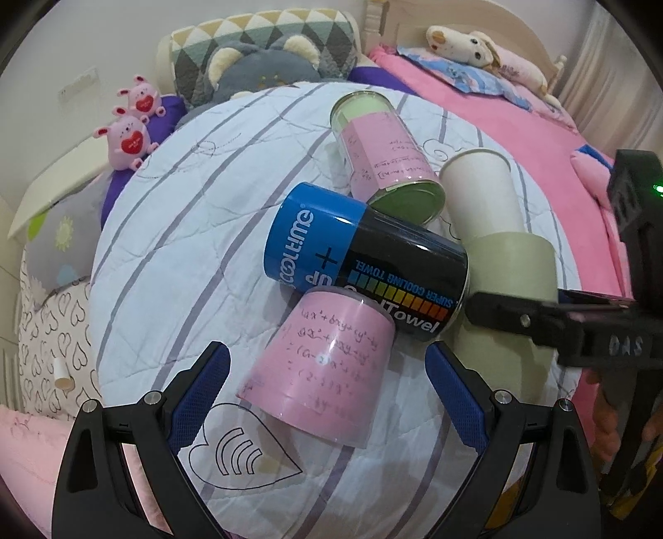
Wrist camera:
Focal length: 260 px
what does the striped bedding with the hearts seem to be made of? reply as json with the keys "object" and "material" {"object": "striped bedding", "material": "quilted fabric"}
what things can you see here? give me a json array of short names ["cups", "blue and black can", "striped bedding", "stuffed toys", "pillows", "bed", "curtain", "gripper", "hand"]
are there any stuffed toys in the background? yes, a few
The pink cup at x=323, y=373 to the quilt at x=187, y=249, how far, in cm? 15 centimetres.
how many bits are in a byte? eight bits
